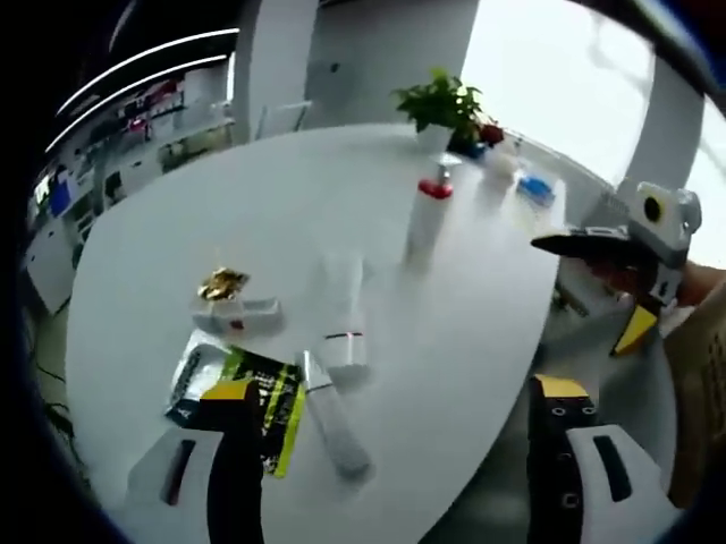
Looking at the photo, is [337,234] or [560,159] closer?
[337,234]

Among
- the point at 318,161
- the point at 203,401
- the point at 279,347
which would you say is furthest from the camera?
the point at 318,161

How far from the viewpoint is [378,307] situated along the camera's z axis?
11.86 inches

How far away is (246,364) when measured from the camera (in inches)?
8.42

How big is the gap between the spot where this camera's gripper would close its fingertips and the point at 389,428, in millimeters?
118

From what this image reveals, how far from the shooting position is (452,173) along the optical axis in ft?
2.387

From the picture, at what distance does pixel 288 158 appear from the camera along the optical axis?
0.660m

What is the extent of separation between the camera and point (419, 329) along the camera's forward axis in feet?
0.939

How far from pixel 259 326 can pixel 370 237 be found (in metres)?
0.234

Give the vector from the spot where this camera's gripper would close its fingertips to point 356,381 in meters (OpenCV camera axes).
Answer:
(-0.028, 0.054, 0.105)

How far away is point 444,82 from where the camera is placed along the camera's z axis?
2.361 ft

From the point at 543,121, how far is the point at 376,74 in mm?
1862

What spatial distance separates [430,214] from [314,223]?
218 millimetres

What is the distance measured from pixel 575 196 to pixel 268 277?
2.289 meters

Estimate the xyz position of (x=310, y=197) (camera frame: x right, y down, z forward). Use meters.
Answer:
(-0.162, -0.174, 0.476)

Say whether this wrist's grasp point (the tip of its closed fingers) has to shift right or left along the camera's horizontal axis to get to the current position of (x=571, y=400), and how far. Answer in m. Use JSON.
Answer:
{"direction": "right", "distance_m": 0.071}

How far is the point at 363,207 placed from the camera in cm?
46.9

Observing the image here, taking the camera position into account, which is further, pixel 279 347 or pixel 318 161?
pixel 318 161

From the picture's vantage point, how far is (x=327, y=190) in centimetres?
50.8

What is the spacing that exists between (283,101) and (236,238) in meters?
2.645

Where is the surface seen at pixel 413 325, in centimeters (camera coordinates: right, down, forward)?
(3.3, 5.6, 28.8)

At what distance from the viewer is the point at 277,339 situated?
0.246 metres

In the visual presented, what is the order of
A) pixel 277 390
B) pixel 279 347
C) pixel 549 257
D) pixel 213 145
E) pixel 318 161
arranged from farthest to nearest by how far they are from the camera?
pixel 213 145
pixel 318 161
pixel 549 257
pixel 279 347
pixel 277 390

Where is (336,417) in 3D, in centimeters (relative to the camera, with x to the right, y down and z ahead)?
(-4.2, 11.7, 17.6)

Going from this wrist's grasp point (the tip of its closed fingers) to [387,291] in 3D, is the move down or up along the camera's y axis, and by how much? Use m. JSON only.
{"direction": "up", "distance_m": 0.034}

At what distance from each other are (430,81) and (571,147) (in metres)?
1.504
